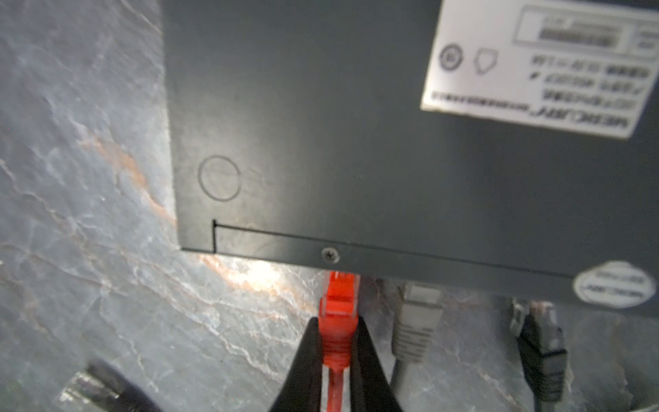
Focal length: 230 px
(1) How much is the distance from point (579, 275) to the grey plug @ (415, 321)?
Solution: About 4.5 centimeters.
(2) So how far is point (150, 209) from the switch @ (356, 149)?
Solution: About 8.4 centimeters.
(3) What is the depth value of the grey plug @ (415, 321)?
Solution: About 7.7 centimeters.
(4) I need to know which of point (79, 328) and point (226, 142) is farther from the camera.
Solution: Point (79, 328).
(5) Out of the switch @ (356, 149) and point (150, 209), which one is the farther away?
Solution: Point (150, 209).
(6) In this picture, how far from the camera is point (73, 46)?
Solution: About 7.5 centimeters.
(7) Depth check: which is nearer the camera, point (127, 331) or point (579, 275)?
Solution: Point (579, 275).
